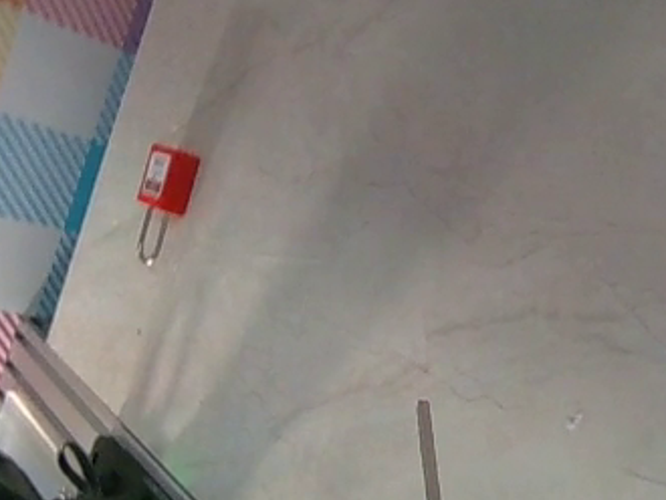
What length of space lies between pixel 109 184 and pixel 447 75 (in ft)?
1.21

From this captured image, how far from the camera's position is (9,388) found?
2.529ft

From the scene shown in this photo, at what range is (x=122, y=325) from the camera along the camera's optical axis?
0.63 m

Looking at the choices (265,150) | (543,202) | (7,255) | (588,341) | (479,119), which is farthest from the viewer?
(7,255)

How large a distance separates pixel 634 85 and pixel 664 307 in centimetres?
10.0

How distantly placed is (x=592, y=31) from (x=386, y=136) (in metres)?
0.13

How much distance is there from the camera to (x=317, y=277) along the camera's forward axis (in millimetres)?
469

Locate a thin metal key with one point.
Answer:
(432, 488)

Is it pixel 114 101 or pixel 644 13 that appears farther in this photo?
pixel 114 101

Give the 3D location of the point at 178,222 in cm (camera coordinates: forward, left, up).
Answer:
(60.1, 11.0, 1.9)

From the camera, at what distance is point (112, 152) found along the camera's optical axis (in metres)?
0.70

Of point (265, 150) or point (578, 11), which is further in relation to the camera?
point (265, 150)

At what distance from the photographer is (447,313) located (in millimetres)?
389

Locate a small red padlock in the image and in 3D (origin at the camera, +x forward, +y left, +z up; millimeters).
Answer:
(166,182), at (585, 115, 47)

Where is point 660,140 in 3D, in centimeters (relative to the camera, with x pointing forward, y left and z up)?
(32.0, -13.7, 4.7)

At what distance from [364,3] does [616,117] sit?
8.02 inches

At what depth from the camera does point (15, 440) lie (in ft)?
2.43

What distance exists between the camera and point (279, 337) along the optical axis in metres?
0.48

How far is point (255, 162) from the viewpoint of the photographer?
541 millimetres
